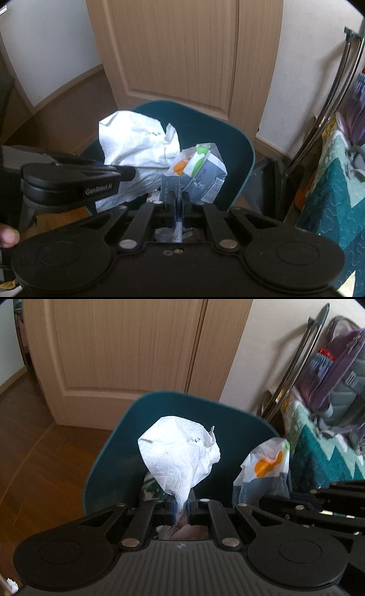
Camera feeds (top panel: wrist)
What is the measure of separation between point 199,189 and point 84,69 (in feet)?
6.677

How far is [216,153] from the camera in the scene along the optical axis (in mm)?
147

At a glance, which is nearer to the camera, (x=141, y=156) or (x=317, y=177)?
(x=141, y=156)

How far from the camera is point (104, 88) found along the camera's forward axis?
1353mm

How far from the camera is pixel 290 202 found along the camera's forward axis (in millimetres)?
527

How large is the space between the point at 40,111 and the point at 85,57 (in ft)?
2.544

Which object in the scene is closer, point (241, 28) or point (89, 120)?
point (241, 28)

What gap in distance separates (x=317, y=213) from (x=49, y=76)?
6.927ft

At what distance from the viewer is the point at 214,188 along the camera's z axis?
14.5cm

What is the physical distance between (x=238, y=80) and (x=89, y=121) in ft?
3.308

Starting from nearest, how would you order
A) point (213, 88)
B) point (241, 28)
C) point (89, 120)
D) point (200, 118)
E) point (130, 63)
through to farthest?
1. point (200, 118)
2. point (241, 28)
3. point (213, 88)
4. point (130, 63)
5. point (89, 120)

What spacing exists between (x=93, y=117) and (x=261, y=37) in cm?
112.4

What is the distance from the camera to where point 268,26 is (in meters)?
0.312

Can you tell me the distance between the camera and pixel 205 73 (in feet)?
1.786

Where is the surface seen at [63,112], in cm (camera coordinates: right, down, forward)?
(-102.1, -37.2, 121.6)

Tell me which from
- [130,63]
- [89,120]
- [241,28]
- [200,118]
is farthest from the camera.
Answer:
[89,120]

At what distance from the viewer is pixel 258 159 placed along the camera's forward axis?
0.731 m

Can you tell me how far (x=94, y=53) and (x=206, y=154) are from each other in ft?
6.703

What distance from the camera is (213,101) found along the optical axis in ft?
2.044

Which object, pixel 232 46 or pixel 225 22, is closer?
pixel 225 22

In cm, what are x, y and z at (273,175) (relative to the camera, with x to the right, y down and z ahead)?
(39.7, 8.6, 63.5)

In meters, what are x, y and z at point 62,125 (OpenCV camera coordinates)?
(-0.917, -0.229, 1.100)

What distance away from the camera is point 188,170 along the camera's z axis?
0.145 meters
